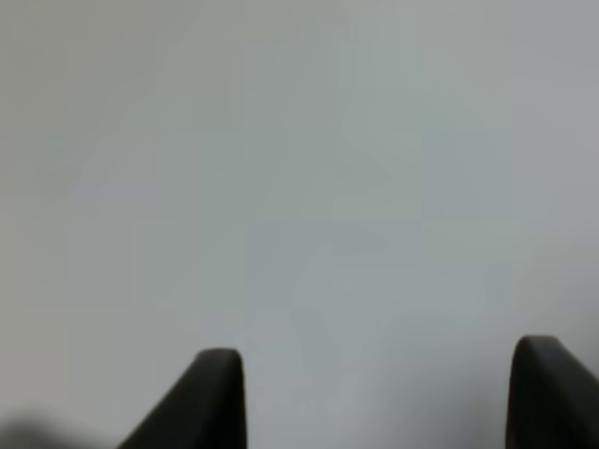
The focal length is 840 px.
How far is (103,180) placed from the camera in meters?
0.322

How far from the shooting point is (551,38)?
0.351m

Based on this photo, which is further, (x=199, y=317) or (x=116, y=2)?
(x=116, y=2)

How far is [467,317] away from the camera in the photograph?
0.276 m

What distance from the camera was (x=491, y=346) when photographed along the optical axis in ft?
0.883

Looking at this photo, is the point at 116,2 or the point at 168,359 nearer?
the point at 168,359

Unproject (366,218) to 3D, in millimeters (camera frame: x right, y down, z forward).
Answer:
(24, -2, 303)

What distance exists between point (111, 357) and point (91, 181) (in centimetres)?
7.6

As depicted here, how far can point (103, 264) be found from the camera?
11.82 inches

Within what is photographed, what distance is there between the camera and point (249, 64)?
35.3 cm

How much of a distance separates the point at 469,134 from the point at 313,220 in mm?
70

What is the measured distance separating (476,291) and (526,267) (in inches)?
0.77

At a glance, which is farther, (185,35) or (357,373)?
(185,35)

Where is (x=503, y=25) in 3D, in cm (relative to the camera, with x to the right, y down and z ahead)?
(8.7, -8.5, 35.7)

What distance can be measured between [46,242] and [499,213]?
6.37 inches

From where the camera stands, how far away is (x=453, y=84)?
0.337 meters

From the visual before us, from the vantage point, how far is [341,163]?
12.51 inches

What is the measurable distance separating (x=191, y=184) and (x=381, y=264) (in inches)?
3.13

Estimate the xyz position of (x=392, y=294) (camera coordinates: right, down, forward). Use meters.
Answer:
(0.031, 0.023, 0.284)

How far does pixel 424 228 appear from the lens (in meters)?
0.297

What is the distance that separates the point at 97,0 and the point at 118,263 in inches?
5.71
